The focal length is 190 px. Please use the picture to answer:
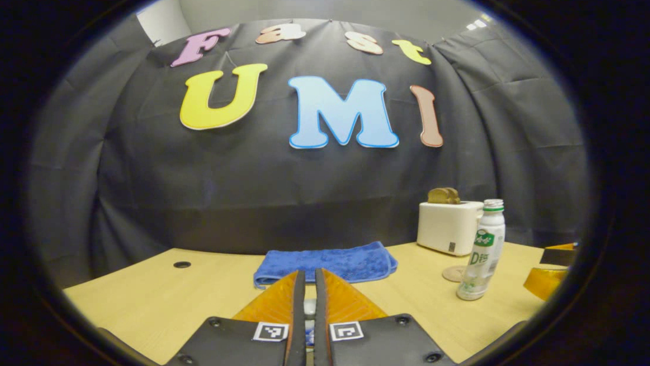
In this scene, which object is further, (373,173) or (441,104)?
(441,104)

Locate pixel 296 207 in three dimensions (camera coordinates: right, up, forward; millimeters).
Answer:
(-86, -84, 568)

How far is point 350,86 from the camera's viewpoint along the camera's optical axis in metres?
0.647

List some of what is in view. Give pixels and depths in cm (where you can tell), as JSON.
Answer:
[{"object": "round coaster", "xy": [452, 273], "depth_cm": 32.7}, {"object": "teapot lid", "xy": [310, 309]}, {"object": "bottle", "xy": [482, 250]}]

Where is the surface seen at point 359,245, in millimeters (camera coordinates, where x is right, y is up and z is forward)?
(123, -240, 605)

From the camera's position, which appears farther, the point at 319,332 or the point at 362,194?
the point at 362,194

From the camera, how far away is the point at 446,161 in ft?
2.277

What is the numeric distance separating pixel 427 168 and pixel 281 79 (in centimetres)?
68.9

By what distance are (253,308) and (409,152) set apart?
0.720 metres

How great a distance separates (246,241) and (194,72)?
0.852 meters

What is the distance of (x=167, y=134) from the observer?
19.41 inches

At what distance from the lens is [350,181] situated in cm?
60.4

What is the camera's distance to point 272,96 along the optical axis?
0.596 m

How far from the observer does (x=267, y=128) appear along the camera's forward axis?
0.575 meters

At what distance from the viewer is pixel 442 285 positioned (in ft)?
0.960

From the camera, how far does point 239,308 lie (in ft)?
0.803

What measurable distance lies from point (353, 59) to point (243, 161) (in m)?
0.705
